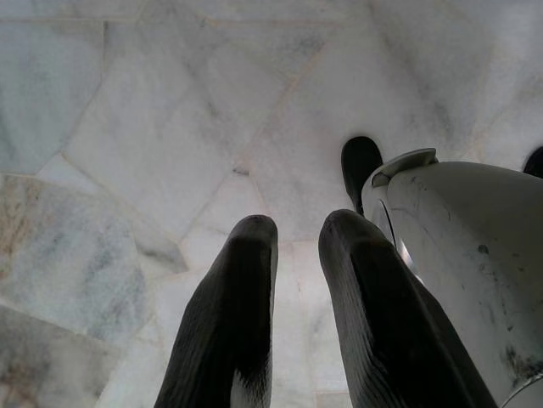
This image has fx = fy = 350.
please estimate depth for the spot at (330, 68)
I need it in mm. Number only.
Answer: 603
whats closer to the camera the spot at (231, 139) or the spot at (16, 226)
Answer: spot at (231, 139)
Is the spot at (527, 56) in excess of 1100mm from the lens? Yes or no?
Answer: no
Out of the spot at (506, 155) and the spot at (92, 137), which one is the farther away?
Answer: spot at (92, 137)
